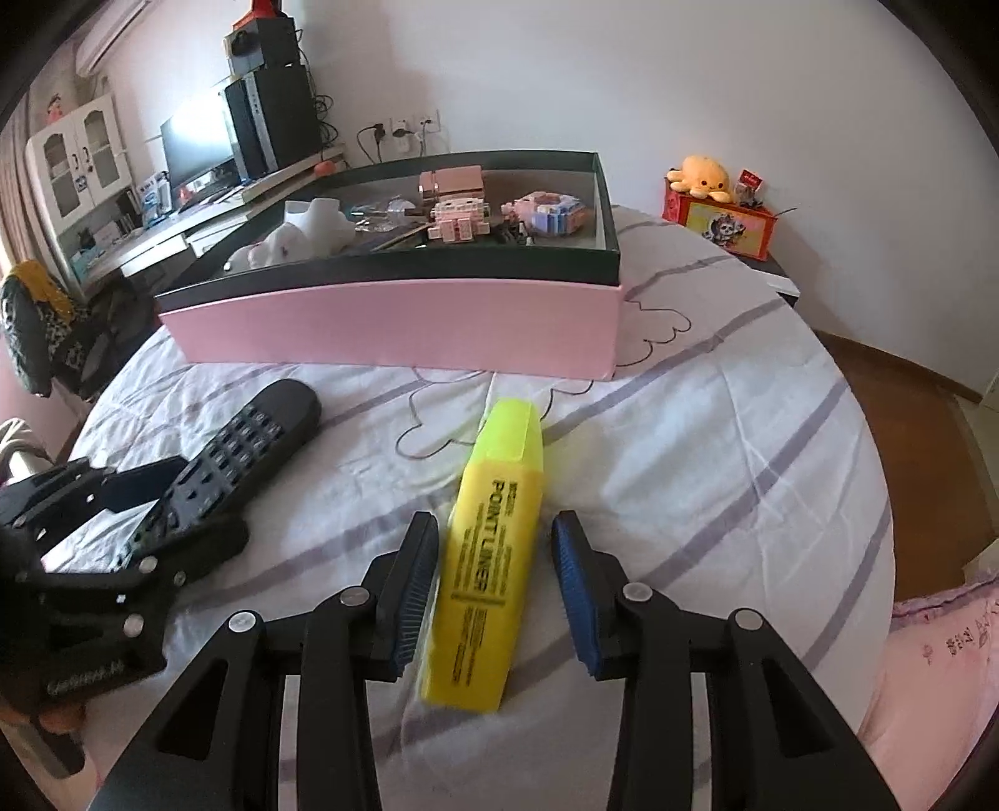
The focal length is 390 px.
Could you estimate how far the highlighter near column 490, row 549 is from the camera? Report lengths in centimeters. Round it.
10
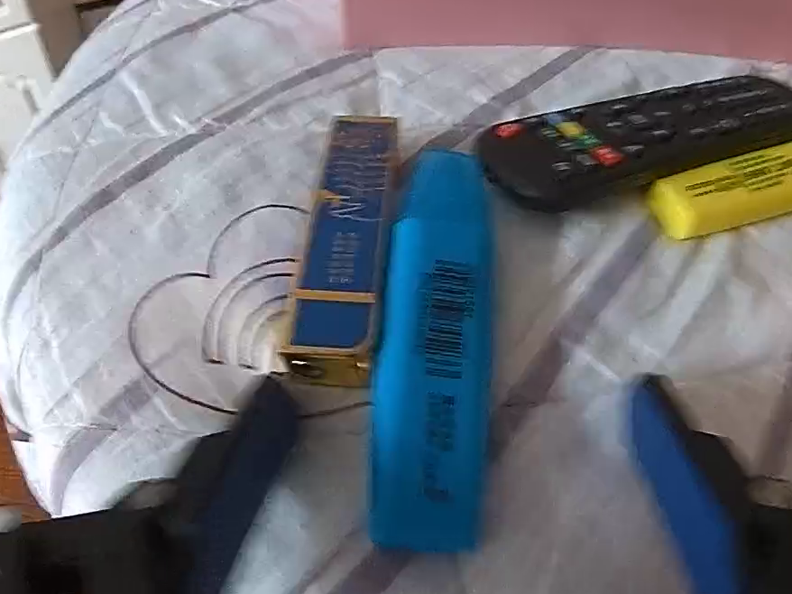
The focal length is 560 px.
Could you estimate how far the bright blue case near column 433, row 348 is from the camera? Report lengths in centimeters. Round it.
11
